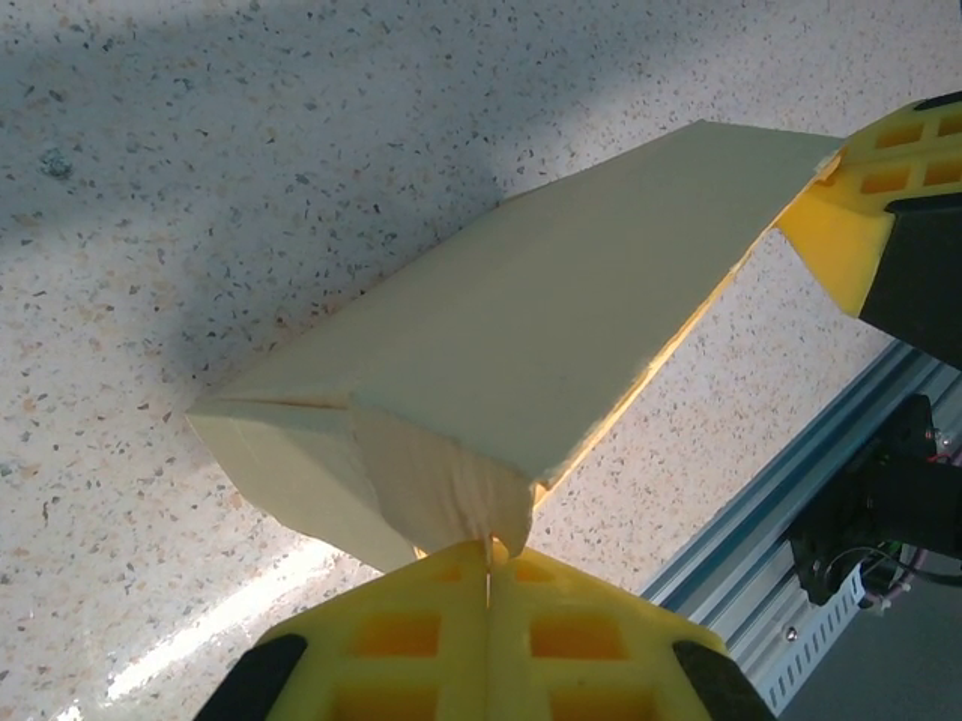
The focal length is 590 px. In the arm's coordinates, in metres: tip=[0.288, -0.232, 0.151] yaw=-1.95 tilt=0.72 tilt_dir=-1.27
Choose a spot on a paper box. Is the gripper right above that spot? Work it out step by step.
Paper box: pixel (409, 428)
Going straight down, the gripper lands at: (415, 529)
Error right in the picture ≈ -0.010 m
Error up in the picture ≈ 0.023 m
Picture right, in the arm's axes = (cos(yaw), sin(yaw)) = (cos(-1.95), sin(-1.95)) = (-0.370, -0.929)
Picture up, in the arm's axes = (-sin(yaw), cos(yaw)) = (0.929, -0.370)
Move = error right × picture right + error up × picture up = -0.010 × (-0.370, -0.929) + 0.023 × (0.929, -0.370) = (0.025, 0.001) m
Target = tip + move = (0.288, -0.232) + (0.025, 0.001) = (0.313, -0.231) m
Length of the move = √(0.025² + 0.001²) = 0.025 m
Lined up (within 0.02 m)? 0.025 ≥ 0.02, so no
